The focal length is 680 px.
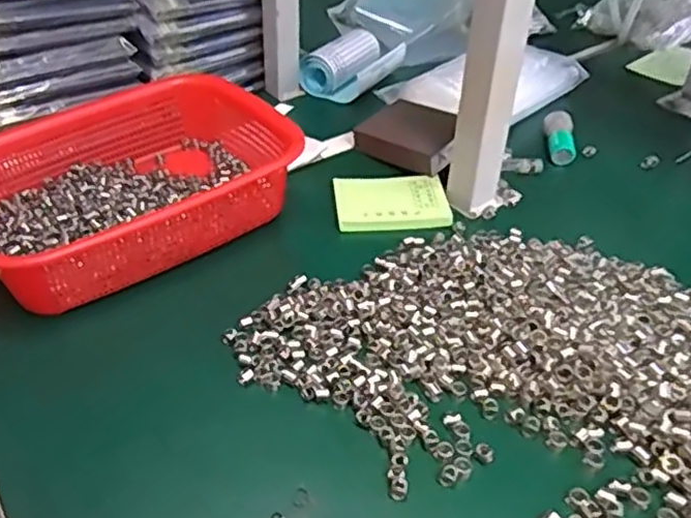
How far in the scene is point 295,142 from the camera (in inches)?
22.78

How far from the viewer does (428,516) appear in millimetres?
397

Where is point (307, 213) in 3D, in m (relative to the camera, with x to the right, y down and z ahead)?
(-0.037, -0.041, 0.620)

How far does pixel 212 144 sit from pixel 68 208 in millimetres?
181

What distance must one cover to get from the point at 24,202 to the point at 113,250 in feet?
0.571

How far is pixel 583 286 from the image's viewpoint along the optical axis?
0.533m

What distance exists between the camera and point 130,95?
0.649 metres

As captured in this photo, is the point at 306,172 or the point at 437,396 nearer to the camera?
the point at 437,396

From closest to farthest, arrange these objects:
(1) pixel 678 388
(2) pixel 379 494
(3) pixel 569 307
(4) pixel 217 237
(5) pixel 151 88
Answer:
1. (2) pixel 379 494
2. (1) pixel 678 388
3. (3) pixel 569 307
4. (4) pixel 217 237
5. (5) pixel 151 88

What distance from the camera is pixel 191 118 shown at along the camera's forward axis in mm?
689

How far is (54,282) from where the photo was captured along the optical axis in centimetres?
48.0

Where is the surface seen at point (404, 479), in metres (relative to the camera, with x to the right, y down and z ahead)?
(0.033, 0.129, 0.407)

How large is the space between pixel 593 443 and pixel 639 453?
0.080ft

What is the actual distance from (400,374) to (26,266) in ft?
0.884

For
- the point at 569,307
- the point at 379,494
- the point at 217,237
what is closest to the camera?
the point at 379,494

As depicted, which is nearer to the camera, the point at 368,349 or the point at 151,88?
the point at 368,349

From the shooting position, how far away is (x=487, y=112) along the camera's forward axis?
1.890ft

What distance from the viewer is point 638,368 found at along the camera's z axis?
45.8cm

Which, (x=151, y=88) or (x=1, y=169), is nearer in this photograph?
(x=1, y=169)

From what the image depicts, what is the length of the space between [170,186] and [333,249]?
6.54 inches

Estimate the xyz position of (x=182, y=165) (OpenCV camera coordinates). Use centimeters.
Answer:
(-17.1, -9.8, 69.6)

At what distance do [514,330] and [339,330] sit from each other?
118 millimetres

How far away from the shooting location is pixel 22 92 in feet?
2.174
